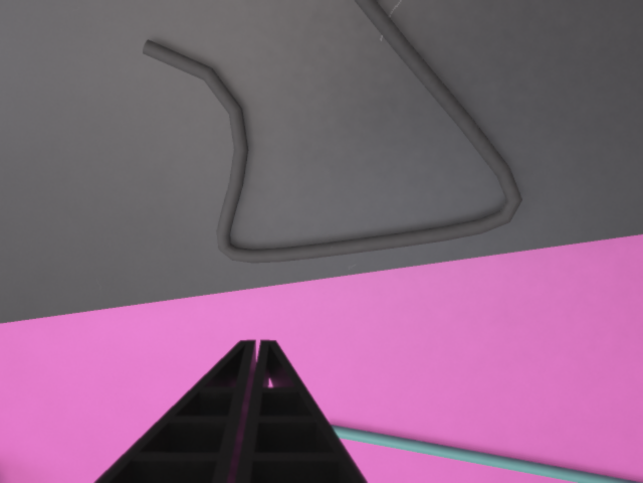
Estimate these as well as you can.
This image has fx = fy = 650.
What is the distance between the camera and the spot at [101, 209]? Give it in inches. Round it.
10 inches
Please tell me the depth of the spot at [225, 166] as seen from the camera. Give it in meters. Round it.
0.24 meters
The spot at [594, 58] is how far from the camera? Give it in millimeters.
214 millimeters
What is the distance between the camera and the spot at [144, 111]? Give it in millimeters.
235 millimeters
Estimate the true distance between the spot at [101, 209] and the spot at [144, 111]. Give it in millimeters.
44 millimeters
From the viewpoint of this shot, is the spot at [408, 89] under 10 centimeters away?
nope
